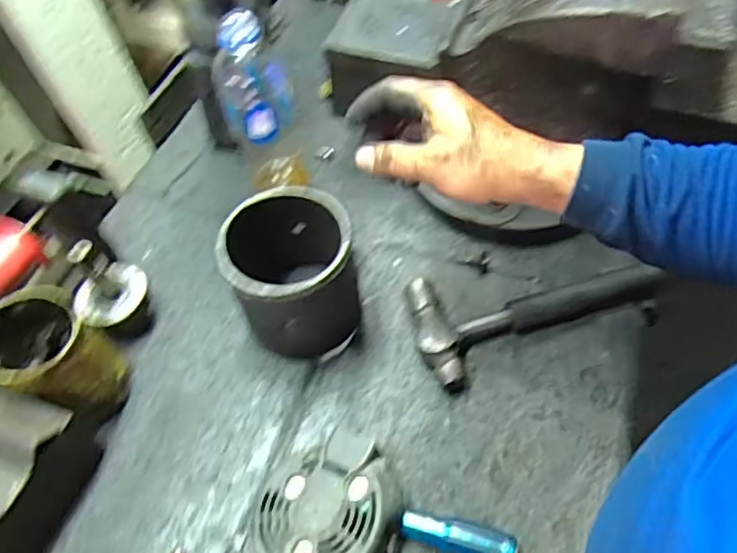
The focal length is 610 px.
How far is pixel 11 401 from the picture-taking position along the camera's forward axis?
1.607 ft

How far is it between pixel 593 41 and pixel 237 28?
0.29 meters

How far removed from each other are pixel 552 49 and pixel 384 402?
0.33 meters

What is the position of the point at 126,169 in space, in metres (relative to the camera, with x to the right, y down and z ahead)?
(-0.325, -0.146, 0.866)

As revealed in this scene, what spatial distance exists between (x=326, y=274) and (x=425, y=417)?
162mm

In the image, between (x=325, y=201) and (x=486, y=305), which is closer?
(x=325, y=201)

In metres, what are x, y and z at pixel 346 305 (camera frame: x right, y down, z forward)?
(-0.018, 0.026, 0.548)

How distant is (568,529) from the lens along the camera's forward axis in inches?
18.78

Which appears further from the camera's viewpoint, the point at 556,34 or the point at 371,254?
the point at 371,254

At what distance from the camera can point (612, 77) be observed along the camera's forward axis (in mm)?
460

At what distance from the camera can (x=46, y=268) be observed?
1.844 feet

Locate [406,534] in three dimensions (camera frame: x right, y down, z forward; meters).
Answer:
(0.032, 0.203, 0.479)

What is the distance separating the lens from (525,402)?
533 millimetres

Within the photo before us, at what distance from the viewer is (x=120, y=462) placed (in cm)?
54.5

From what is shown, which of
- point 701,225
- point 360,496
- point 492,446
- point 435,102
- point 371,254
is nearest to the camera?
point 701,225

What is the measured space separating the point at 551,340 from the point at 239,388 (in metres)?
0.29

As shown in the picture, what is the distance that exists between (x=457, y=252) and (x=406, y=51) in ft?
0.67

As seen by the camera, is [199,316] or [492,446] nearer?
[492,446]

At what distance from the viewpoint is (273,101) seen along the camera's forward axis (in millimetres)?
575

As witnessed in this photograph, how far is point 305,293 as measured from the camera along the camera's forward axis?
48.3 cm

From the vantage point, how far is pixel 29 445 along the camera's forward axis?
46.3cm

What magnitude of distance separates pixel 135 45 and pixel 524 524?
0.99 meters

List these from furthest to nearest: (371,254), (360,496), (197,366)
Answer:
(371,254) → (197,366) → (360,496)
